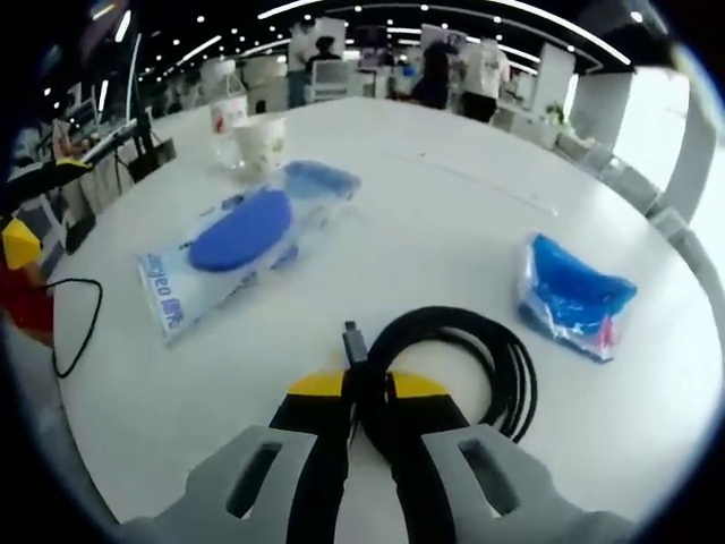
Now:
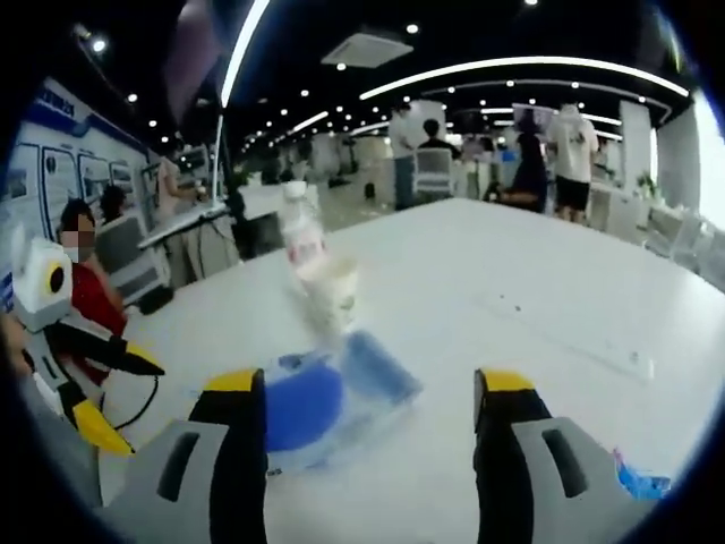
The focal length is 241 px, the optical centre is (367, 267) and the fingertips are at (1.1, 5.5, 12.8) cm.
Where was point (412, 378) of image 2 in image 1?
[350, 174]
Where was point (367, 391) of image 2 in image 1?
[312, 194]
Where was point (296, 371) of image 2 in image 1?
[240, 204]
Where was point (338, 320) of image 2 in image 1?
[269, 162]
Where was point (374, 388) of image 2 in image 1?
[318, 190]
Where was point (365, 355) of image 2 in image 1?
[304, 171]
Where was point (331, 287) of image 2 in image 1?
[264, 130]
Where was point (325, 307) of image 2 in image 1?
[258, 152]
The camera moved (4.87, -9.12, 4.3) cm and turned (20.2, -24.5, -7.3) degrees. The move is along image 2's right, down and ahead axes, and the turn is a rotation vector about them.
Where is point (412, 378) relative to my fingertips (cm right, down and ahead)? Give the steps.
In image 1: (350, 174)
Lens distortion: too large to triangulate
Estimated depth: about 17.2 cm
Right of the camera: about 3.5 cm
Down from the camera: about 8.7 cm
Offset = (right, down, depth) - fingertips = (3.5, 8.7, 17.2) - (1.1, 5.5, 12.8) = (2.4, 3.2, 4.4) cm
Between the fingers? no
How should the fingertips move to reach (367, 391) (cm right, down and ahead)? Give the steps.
In image 1: (312, 194)
Lens distortion: too large to triangulate
Estimated depth: about 18.1 cm
Right of the camera: about 0.0 cm
Down from the camera: about 10.3 cm
Offset = (right, down, depth) - fingertips = (0.0, 10.3, 18.1) - (1.1, 5.5, 12.8) = (-1.1, 4.8, 5.3) cm
Between the fingers? no
